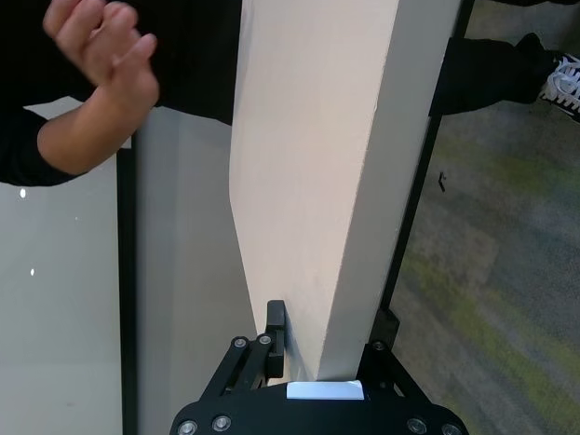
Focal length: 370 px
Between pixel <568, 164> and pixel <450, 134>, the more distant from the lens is pixel <450, 134>.
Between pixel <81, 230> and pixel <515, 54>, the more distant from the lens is pixel <81, 230>.
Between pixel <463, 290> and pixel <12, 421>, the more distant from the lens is pixel <12, 421>.
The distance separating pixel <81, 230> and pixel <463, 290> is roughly 113.4 centimeters.
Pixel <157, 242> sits 118.4 centimeters from the camera.
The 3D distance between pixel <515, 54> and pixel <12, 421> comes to 180.7 centimeters.
